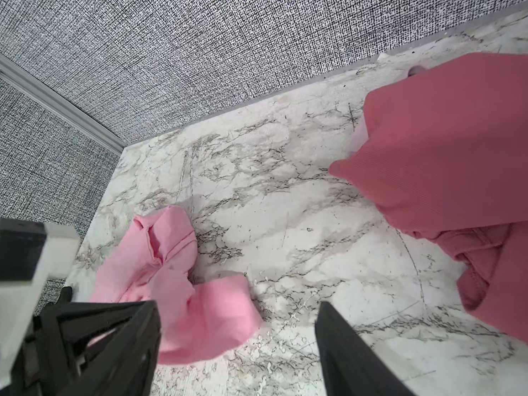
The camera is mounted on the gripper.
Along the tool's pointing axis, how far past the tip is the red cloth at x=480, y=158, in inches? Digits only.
4.5
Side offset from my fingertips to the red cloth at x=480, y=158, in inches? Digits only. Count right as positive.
7.7
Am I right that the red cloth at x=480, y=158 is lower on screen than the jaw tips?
no
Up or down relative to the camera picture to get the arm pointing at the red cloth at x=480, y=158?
up
